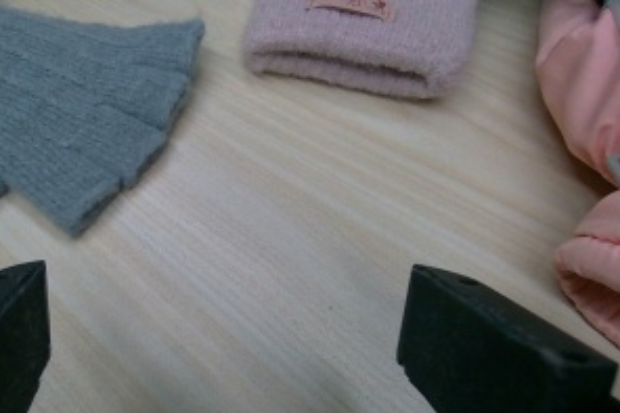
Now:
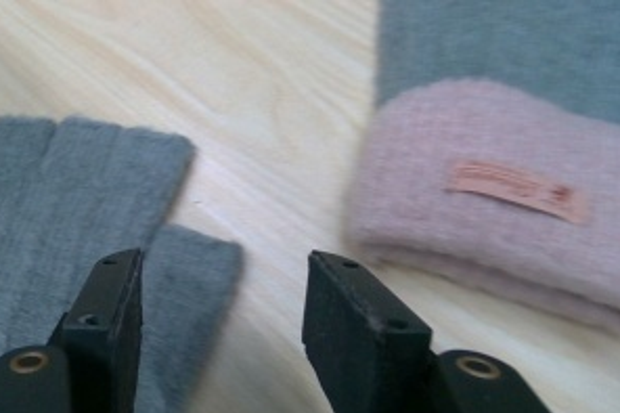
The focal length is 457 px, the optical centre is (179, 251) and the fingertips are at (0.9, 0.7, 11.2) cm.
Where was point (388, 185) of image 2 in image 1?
[268, 11]
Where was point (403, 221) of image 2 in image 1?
[277, 30]
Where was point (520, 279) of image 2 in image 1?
[356, 64]
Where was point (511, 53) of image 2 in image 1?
out of view
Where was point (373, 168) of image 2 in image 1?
[259, 5]
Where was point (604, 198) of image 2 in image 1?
[404, 6]
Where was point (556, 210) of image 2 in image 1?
[375, 13]
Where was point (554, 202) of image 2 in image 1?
[374, 8]
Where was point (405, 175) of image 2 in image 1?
[278, 4]
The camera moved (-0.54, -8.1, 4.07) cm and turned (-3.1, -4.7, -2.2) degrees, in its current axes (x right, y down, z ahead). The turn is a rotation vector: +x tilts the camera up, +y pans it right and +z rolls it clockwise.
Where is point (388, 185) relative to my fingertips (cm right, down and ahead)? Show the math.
Same point in image 1: (268, 11)
Lens distortion: small
Corrected for the turn = (268, 11) rotated by (3.1, 4.7, 2.2) degrees = (321, -22)
Shift in y = -22 - 185 = -207 px
Pixels from centre = -22 - 251 = -273 px
Depth = (focal length × move down - pixels from centre × move ahead) / shift = (457 × (-8.1) - (-273) × 4.07) / (-207) = (-3701.7 - (-1111.11)) / (-207) = -2590.59 / (-207) = 12.5 cm
Right of the camera = (x - centre x) × depth / focal length = (388 - 179) × 12.5 / 457 = 5.7 cm
Down from the camera = (y - centre y) × depth / focal length = (185 - 251) × 12.5 / 457 = -1.8 cm
From the fingertips = (right, down, depth) - fingertips = (5.7, -1.8, 12.5) - (0.9, 0.7, 11.2) = (4.8, -2.5, 1.3) cm
Between the fingers? no
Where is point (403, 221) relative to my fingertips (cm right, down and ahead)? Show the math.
Same point in image 1: (277, 30)
Lens distortion: small
Corrected for the turn = (277, 30) rotated by (3.1, 4.7, 2.2) degrees = (330, -2)
Shift in y = -2 - 221 = -223 px
Pixels from centre = -2 - 251 = -253 px
Depth = (focal length × move down - pixels from centre × move ahead) / shift = (457 × (-8.1) - (-253) × 4.07) / (-223) = (-3701.7 - (-1029.71)) / (-223) = -2671.99 / (-223) = 12.0 cm
Right of the camera = (x - centre x) × depth / focal length = (403 - 179) × 12.0 / 457 = 5.9 cm
Down from the camera = (y - centre y) × depth / focal length = (221 - 251) × 12.0 / 457 = -0.8 cm
From the fingertips = (right, down, depth) - fingertips = (5.9, -0.8, 12.0) - (0.9, 0.7, 11.2) = (5.0, -1.5, 0.8) cm
Between the fingers? no
